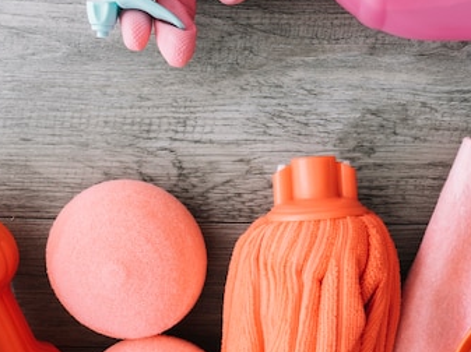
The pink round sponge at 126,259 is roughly 3 inches across.
